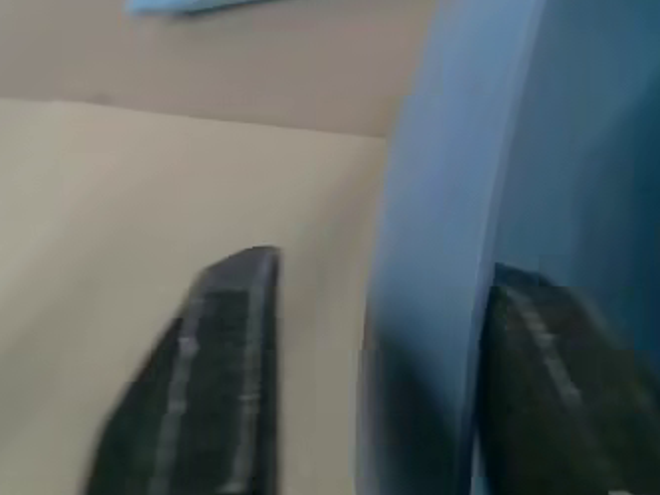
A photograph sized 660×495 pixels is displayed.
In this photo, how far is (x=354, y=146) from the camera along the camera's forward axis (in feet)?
1.302

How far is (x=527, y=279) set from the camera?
8.4 cm

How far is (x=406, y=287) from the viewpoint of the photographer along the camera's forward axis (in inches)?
3.25

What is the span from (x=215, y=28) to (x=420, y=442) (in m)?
0.500

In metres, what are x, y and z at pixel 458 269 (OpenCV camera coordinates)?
(0.013, 0.002, 0.080)

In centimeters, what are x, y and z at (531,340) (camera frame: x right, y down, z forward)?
(1.9, 0.9, 7.4)

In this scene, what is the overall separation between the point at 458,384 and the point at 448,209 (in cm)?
1.8

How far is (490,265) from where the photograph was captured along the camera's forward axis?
80 millimetres

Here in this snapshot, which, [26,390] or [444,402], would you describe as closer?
[444,402]

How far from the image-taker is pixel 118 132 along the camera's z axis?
48.3cm

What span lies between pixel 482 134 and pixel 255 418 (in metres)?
0.038

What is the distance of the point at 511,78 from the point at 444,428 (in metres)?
0.037

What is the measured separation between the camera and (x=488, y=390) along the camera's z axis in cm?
8.0

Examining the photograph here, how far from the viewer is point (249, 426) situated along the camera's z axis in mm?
63

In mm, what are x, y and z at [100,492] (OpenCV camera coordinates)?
(-18, 19, 62)

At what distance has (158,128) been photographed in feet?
1.545

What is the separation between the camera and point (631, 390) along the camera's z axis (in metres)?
0.068

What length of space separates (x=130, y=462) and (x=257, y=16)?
1.648 ft
